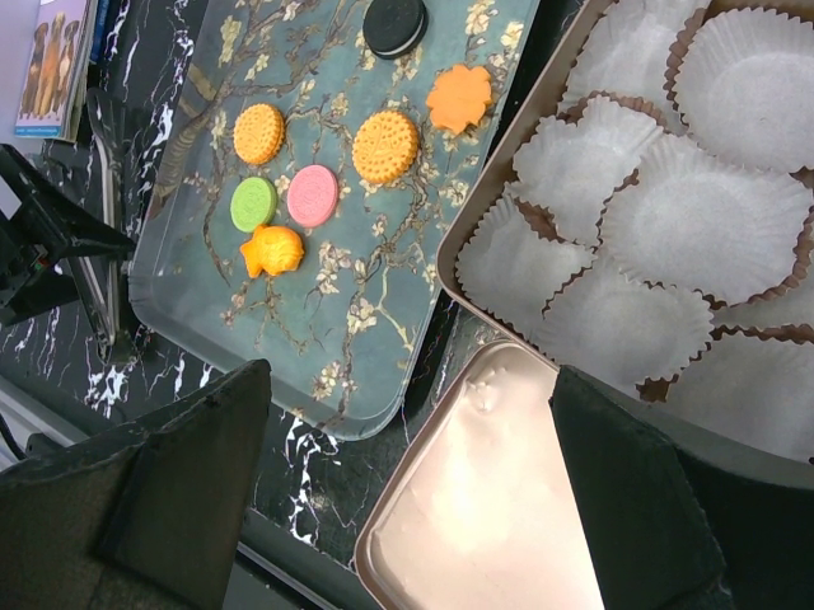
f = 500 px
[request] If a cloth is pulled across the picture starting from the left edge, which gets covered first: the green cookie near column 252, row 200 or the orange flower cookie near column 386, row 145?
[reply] The green cookie
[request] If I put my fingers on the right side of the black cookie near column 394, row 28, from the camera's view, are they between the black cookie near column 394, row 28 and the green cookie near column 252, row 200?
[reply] No
